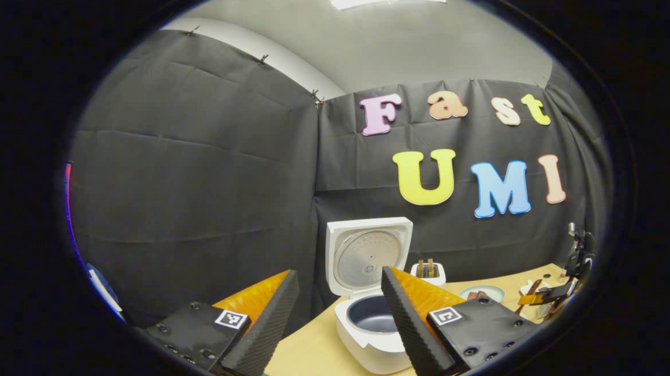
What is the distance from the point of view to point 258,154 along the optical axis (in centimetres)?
88.5

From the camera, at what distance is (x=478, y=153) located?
0.759 m

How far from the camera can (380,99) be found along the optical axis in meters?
1.159

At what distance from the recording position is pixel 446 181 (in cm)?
83.5

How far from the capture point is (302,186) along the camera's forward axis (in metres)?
1.171

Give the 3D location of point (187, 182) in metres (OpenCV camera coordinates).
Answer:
(-0.574, -0.027, 0.544)

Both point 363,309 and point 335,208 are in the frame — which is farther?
point 335,208

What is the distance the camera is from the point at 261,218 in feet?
2.841

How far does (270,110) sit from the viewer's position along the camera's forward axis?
0.973 meters

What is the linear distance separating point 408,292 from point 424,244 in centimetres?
91.2

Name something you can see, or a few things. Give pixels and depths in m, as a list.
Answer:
- open rice cooker (369, 327): 0.395 m

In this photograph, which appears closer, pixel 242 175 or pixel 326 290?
pixel 242 175

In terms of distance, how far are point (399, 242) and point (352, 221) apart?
17.1cm

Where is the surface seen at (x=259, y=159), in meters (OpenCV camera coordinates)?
(-0.395, -0.169, 0.897)

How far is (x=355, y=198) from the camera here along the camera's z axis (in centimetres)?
110.9

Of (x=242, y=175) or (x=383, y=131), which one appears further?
(x=383, y=131)

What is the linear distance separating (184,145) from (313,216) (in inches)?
36.93

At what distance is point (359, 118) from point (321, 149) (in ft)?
1.254
